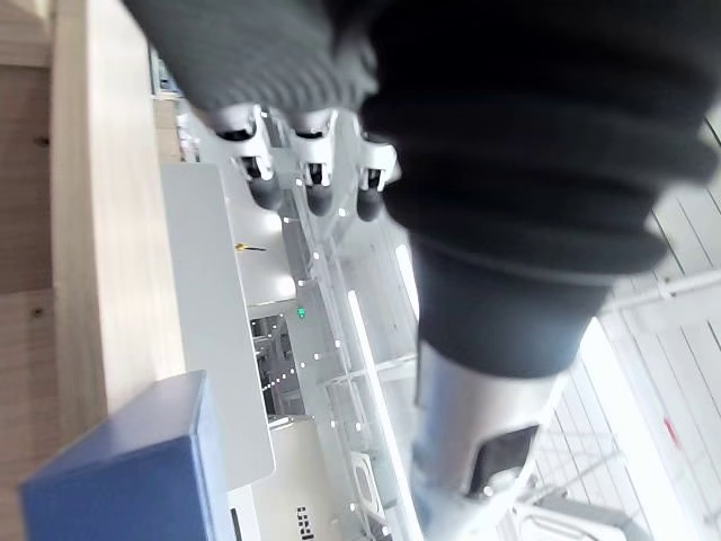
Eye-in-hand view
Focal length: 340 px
Out of point column 513, row 480 and point column 80, row 287, which one is the farther away?
=> point column 80, row 287
For point column 128, row 304 and point column 495, row 520, which is farther from the camera?
=> point column 128, row 304
Work out whether point column 106, row 220 or point column 468, row 315 is the more distant one.
=> point column 106, row 220
What's the depth of point column 188, row 94 in this frame? [cm]
=> about 6.5 centimeters
Find the distance between point column 106, row 220 and point column 188, row 94. [cm]
=> about 8.1 centimeters
